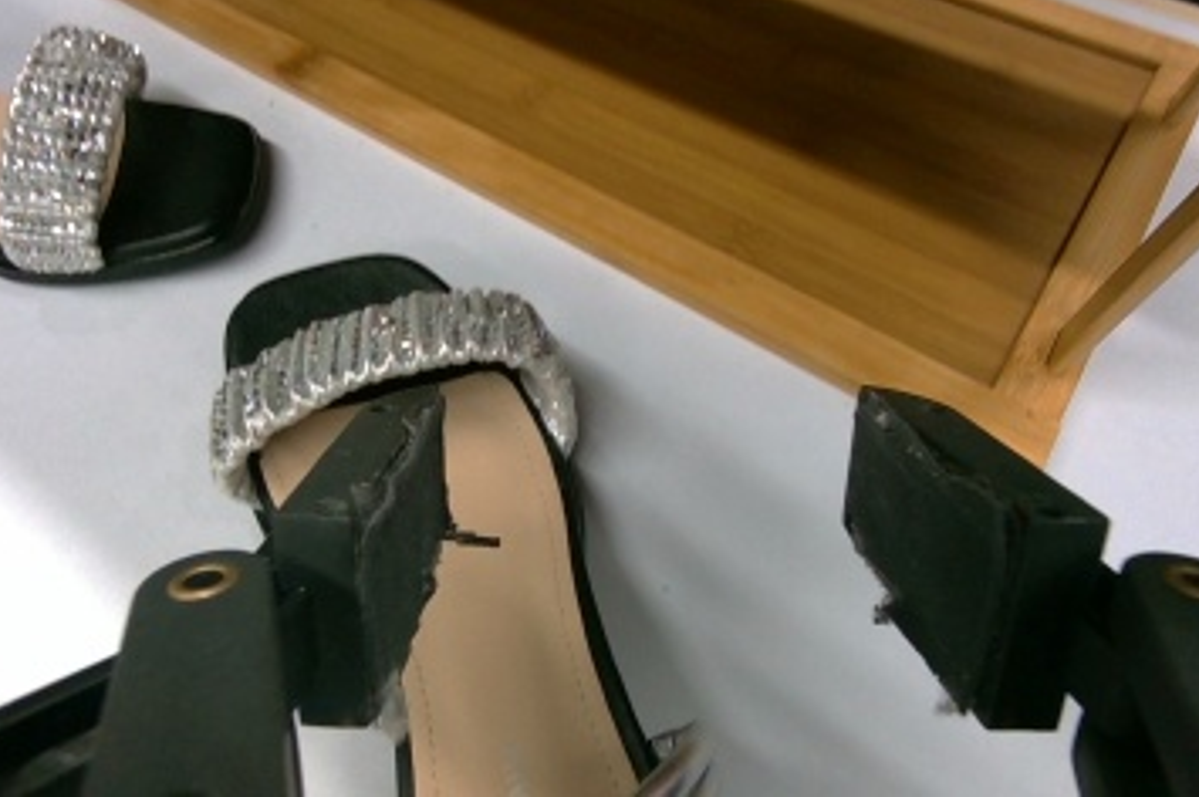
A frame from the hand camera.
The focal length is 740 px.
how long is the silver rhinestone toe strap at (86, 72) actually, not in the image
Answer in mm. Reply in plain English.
The longest visible dimension of the silver rhinestone toe strap at (86, 72) is 88 mm.
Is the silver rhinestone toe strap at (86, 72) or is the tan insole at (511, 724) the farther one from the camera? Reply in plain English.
Measured from the camera, the farther of the silver rhinestone toe strap at (86, 72) and the tan insole at (511, 724) is the silver rhinestone toe strap.
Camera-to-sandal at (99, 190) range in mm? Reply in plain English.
The sandal at (99, 190) lies at roughly 243 mm from the camera.
